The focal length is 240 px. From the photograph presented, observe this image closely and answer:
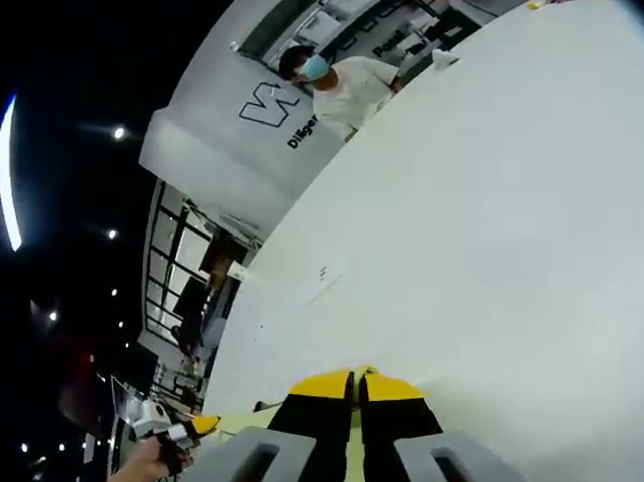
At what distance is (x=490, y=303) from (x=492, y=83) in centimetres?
31.8

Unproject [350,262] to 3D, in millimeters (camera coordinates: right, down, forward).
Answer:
(34, 25, 288)

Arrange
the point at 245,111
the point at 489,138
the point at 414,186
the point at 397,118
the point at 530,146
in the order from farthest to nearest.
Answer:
the point at 245,111 > the point at 397,118 > the point at 414,186 > the point at 489,138 > the point at 530,146

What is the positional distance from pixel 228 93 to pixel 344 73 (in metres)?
1.565

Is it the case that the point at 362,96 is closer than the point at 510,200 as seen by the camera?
No

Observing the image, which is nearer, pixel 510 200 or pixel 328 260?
pixel 510 200

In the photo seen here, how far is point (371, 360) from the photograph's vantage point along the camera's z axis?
16.9 centimetres

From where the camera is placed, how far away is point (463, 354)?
4.27 inches

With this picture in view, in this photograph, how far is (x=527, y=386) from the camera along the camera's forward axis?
0.215ft

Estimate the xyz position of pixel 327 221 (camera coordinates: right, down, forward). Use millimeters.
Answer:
(11, -38, 456)

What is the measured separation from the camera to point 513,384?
73mm

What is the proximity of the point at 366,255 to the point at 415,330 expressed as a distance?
12.5cm

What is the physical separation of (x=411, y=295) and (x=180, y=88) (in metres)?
2.863

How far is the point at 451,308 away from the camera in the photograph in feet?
0.444

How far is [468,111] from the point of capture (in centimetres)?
24.4

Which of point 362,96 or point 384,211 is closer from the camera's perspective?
point 384,211

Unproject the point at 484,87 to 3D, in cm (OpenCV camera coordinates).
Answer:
(22.3, -23.1, 23.7)

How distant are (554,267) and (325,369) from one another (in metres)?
0.207

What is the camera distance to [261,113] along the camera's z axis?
2162 millimetres

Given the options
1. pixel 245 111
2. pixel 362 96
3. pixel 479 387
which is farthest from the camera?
pixel 245 111

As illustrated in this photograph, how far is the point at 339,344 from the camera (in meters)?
0.215

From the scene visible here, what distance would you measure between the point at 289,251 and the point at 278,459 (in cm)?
53.1

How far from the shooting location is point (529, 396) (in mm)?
62
